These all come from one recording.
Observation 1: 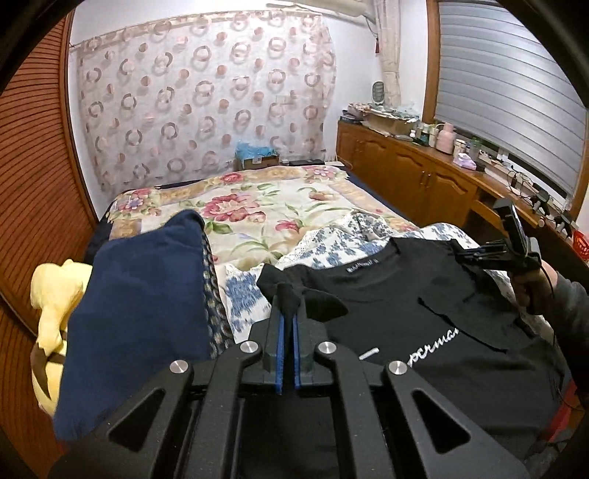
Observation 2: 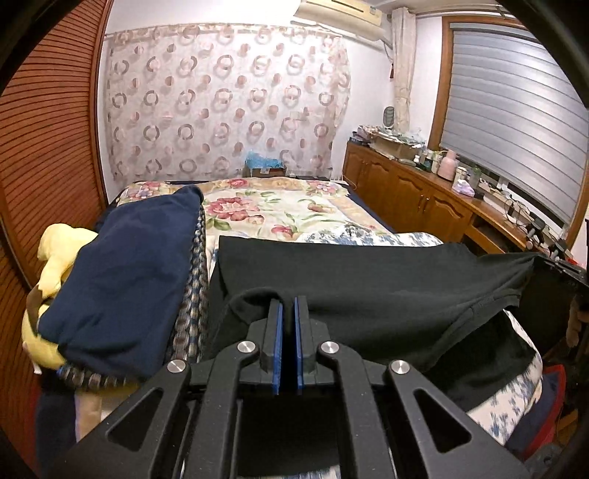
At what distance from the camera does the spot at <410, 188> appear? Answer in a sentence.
It's roughly 145.0 cm from the lens.

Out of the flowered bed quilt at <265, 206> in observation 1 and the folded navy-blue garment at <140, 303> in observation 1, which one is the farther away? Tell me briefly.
Farther: the flowered bed quilt

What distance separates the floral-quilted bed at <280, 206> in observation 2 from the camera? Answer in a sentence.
The floral-quilted bed at <280, 206> in observation 2 sits about 113.8 cm away.

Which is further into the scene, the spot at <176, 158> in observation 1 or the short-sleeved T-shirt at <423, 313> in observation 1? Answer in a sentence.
The spot at <176, 158> in observation 1 is further away.

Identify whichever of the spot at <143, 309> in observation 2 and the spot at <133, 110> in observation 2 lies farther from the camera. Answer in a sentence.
The spot at <133, 110> in observation 2 is deeper.

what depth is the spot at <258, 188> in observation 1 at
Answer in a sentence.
It's about 115.2 cm away.

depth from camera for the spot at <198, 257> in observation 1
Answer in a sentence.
It's about 22.3 cm away.

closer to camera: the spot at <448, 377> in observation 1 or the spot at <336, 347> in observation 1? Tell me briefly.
The spot at <336, 347> in observation 1.

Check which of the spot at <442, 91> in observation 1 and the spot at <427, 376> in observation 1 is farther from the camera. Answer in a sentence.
It's the spot at <442, 91> in observation 1.

